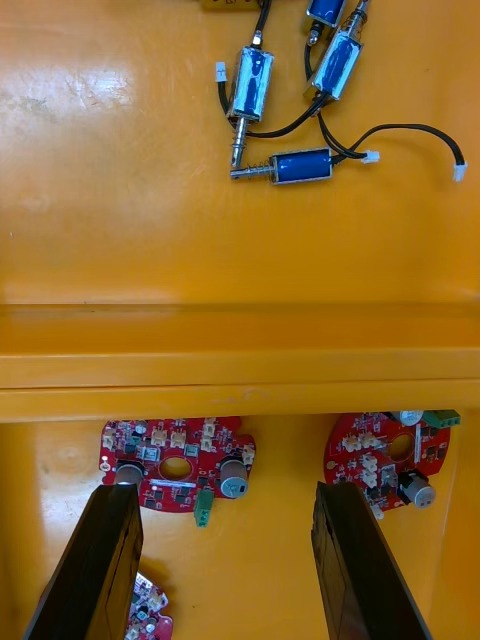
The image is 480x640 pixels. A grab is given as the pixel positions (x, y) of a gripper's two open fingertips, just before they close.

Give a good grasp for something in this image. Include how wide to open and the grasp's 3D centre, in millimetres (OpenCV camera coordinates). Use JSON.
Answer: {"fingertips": [[221, 42], [320, 197]], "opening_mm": 90, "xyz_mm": [22, -95, 199]}

